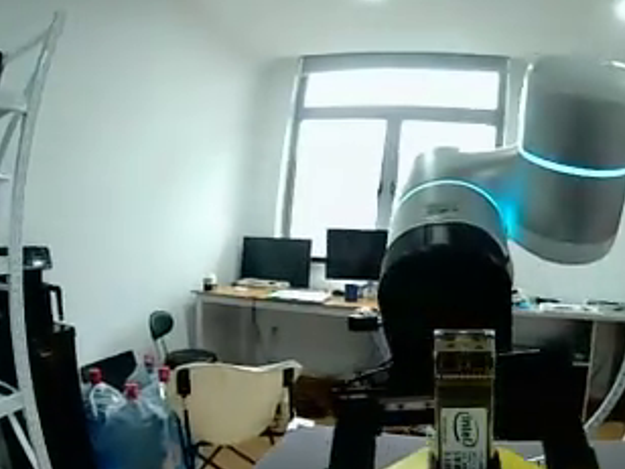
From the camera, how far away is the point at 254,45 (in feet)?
10.572

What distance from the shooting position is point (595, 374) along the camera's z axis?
7.205 ft

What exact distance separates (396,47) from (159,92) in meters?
1.762

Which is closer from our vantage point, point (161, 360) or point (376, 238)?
point (161, 360)

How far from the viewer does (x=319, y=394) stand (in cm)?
297.0

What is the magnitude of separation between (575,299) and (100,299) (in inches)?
118.75

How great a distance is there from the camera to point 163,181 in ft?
8.611

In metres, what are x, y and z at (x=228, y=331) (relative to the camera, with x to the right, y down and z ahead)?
(-0.661, 0.696, 3.139)

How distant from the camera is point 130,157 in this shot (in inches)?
92.31

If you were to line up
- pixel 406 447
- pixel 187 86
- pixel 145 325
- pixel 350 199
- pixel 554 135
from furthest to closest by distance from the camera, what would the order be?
1. pixel 350 199
2. pixel 187 86
3. pixel 145 325
4. pixel 406 447
5. pixel 554 135

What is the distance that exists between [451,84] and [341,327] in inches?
79.35

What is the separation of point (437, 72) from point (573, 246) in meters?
3.167

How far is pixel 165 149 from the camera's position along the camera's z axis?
2.616m

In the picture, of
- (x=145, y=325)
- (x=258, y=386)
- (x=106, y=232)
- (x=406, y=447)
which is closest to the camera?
(x=406, y=447)

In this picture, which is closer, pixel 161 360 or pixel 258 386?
pixel 258 386

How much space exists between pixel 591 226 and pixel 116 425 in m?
1.796

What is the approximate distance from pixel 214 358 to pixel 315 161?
1.744 metres

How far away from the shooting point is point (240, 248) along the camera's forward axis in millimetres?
3492

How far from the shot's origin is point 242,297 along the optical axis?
268.0cm

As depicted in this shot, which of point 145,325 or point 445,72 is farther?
point 445,72

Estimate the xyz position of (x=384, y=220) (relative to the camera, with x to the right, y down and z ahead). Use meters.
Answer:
(0.542, -0.107, 3.204)

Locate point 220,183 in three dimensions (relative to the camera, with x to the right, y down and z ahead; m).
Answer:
(-0.715, -0.385, 3.189)

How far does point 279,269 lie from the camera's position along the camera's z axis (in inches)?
127.67
